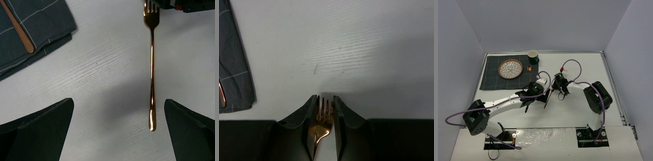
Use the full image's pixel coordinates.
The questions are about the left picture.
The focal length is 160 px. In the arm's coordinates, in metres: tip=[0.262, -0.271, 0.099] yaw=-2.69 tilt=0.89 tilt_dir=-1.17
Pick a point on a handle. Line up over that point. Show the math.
Handle: pixel (17, 27)
Spot straight below the gripper: (117, 96)
Error right in the picture ≈ -0.140 m
Error up in the picture ≈ 0.098 m
Picture right, in the arm's axes = (cos(yaw), sin(yaw)) = (cos(-2.69), sin(-2.69)) = (-0.900, -0.436)
Picture up, in the arm's axes = (-sin(yaw), cos(yaw)) = (0.436, -0.900)
Move = error right · picture right + error up · picture up = -0.140 · (-0.900, -0.436) + 0.098 · (0.436, -0.900) = (0.169, -0.027) m
New position = tip + move = (0.262, -0.271) + (0.169, -0.027) = (0.431, -0.298) m
Distance to move = √(0.169² + (-0.027)²) = 0.171 m
Already lined up (within 0.02 m)? 0.171 ≥ 0.02, so no
